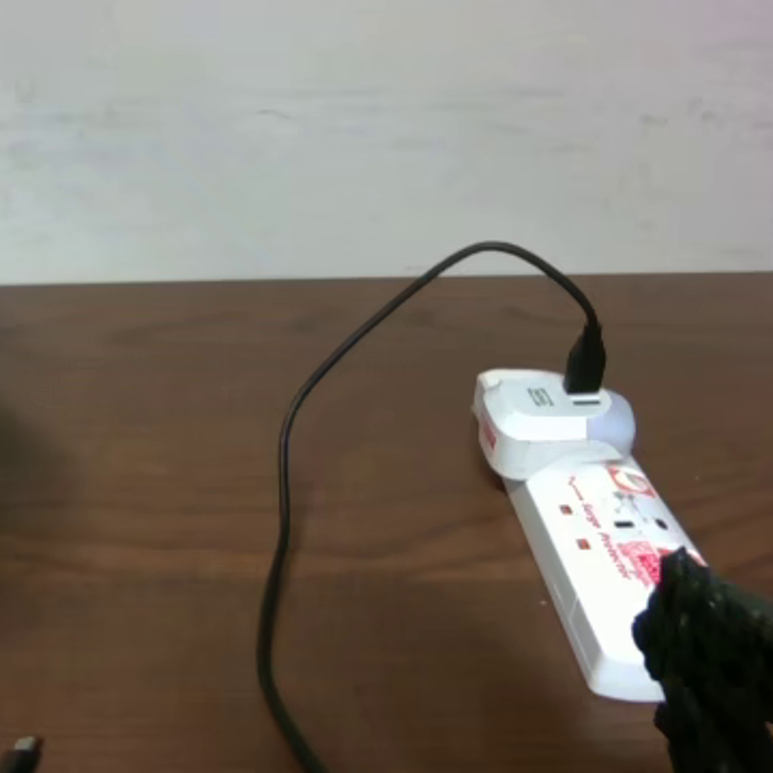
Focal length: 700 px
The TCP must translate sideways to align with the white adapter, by 136 mm right.
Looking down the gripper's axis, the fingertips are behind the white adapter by 175 mm.
